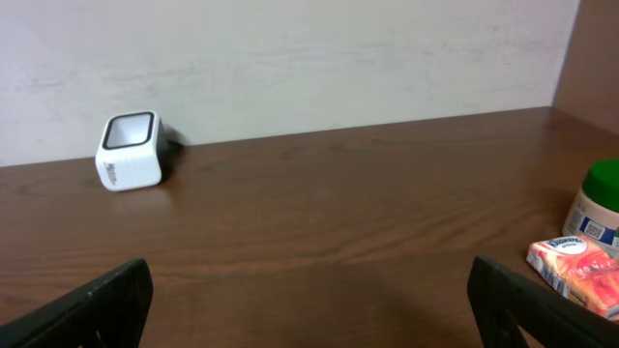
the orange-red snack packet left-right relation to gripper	Right.
